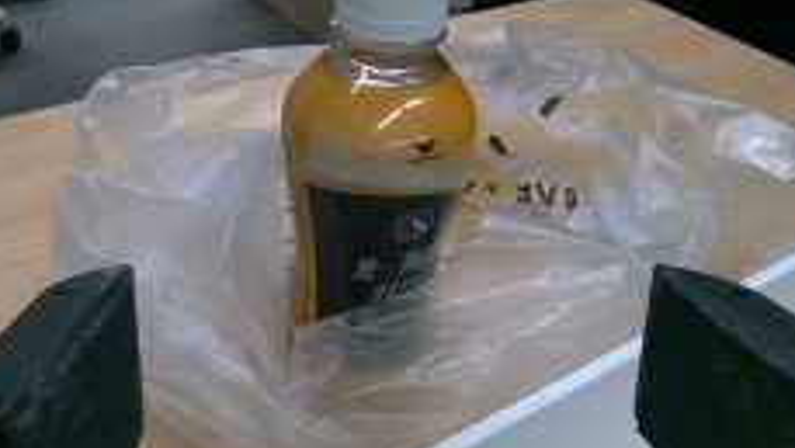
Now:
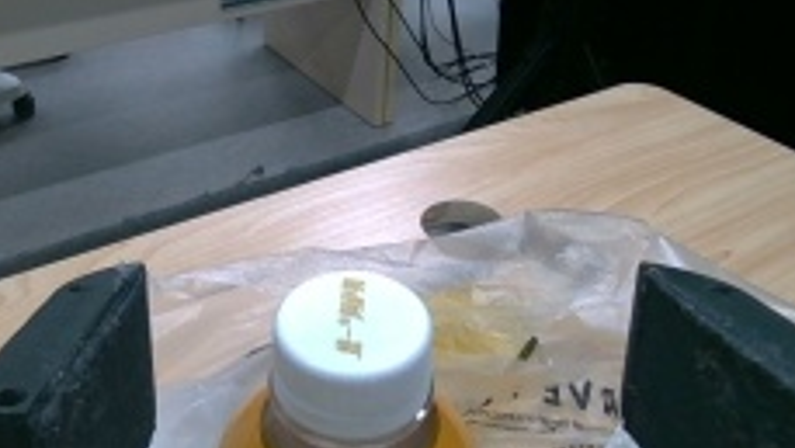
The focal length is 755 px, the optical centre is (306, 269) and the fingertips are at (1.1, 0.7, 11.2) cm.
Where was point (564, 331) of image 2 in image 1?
[533, 138]
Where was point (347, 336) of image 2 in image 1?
out of view
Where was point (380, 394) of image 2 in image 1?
[416, 1]
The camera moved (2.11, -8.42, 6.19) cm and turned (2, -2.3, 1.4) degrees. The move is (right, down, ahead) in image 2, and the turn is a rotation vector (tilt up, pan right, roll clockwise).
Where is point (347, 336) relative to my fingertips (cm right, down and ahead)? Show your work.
In image 1: out of view, so can't triangulate
Depth ≈ 13.5 cm
Right of the camera = (x − centre x) × depth / focal length = (347 − 306) × 13.5 / 755 = 0.7 cm
Down from the camera = (y − centre y) × depth / focal length = (336 − 269) × 13.5 / 755 = 1.2 cm
From the fingertips = (right, down, depth) − fingertips = (0.7, 1.2, 13.5) − (1.1, 0.7, 11.2) = (-0.4, 0.5, 2.3) cm
Between the fingers? no
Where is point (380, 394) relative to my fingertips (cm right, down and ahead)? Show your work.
In image 1: (416, 1)
Lens distortion: small
Without the rotation = (416, 1) rotated by (-2, 2.3, -1.4) degrees = (439, 26)
Disparity in y = 26 − 394 = -368 px
Pixels from centre = 26 − 269 = -243 px
Depth = (focal length × move down − pixels from centre × move ahead) / disparity = (755 × (-8.42) − (-243) × 6.19) / (-368) = (-6357.1 − (-1504.17)) / (-368) = -4852.93 / (-368) = 13.2 cm
Right of the camera = (x − centre x) × depth / focal length = (380 − 306) × 13.2 / 755 = 1.3 cm
Down from the camera = (y − centre y) × depth / focal length = (394 − 269) × 13.2 / 755 = 2.2 cm
From the fingertips = (right, down, depth) − fingertips = (1.3, 2.2, 13.2) − (1.1, 0.7, 11.2) = (0.2, 1.5, 2.0) cm
Between the fingers? no
